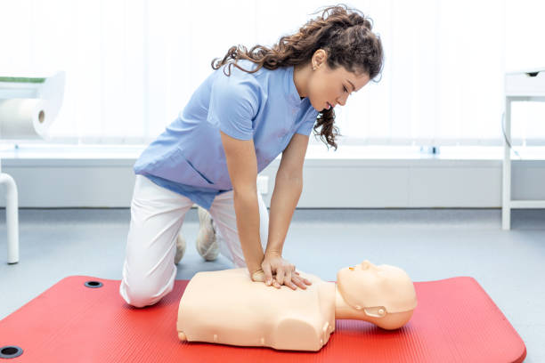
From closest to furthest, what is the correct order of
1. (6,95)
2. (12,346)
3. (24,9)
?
1. (12,346)
2. (6,95)
3. (24,9)

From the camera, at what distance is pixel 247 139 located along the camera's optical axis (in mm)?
1402

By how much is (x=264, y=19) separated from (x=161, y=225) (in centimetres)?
132

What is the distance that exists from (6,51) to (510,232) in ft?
7.94

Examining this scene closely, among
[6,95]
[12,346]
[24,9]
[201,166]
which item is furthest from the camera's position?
[24,9]

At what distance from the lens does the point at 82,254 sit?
2.30 metres

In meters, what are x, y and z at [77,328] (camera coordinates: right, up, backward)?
(-0.50, -0.38, -1.50)

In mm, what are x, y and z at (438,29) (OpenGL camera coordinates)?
(763, 697, -2705)

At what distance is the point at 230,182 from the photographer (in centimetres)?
174

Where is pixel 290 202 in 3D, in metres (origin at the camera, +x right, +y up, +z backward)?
(0.05, -0.06, -1.61)

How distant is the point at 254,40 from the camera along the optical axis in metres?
2.70

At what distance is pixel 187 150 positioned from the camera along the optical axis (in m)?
1.66

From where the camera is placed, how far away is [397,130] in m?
2.75

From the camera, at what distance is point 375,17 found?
268 cm

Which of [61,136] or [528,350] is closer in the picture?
[528,350]

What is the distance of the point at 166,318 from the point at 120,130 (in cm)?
137

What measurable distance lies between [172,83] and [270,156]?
128 cm

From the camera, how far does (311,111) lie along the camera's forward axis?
5.22 ft

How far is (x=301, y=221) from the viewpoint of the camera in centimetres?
276

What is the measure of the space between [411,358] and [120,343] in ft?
2.26

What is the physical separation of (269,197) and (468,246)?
906mm

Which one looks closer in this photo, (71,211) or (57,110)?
(57,110)
